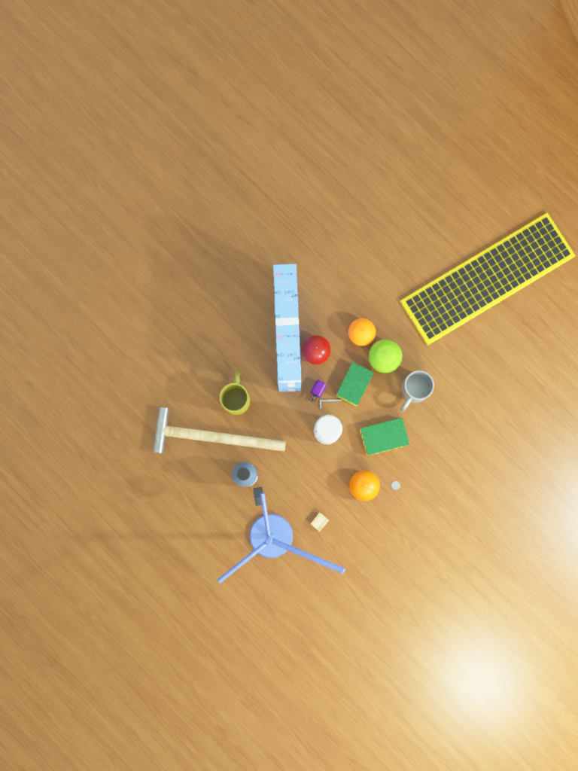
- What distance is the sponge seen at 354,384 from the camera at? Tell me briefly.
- 2.41 meters or so.
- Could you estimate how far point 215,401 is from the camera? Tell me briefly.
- Depth: 2.44 meters.
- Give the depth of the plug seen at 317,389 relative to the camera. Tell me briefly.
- Looks like 2.42 meters.
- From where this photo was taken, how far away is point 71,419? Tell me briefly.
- Depth: 2.44 meters.
